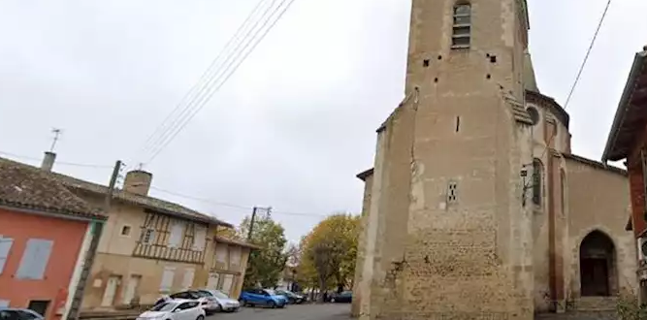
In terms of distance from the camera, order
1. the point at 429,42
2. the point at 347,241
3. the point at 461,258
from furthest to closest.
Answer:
1. the point at 347,241
2. the point at 429,42
3. the point at 461,258

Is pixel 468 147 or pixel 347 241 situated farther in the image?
pixel 347 241

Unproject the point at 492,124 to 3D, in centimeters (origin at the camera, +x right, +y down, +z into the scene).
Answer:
(756, -158, 2082)

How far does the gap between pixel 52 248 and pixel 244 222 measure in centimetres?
3405

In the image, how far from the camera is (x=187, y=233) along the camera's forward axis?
32353mm

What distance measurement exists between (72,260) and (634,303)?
20.9 metres

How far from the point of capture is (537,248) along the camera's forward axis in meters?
25.1

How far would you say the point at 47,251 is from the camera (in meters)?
21.3

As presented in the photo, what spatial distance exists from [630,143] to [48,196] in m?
22.1

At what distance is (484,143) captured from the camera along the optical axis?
20663mm

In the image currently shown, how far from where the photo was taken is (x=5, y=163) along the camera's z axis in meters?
24.4

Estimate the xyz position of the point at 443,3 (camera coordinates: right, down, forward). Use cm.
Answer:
(624, -802, 2396)

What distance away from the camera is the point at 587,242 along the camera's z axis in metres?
27.1

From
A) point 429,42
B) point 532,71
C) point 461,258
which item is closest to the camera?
point 461,258

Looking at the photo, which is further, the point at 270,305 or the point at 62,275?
the point at 270,305

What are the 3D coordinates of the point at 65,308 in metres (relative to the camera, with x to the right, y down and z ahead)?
(-10.38, 6.03, 21.64)

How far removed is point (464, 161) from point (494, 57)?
542cm

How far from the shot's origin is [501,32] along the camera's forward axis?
22344 mm

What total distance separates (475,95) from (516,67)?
2780 millimetres

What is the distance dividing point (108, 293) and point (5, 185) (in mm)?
8628

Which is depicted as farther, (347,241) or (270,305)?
(347,241)

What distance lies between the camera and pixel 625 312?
808 centimetres

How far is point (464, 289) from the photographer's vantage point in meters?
19.2
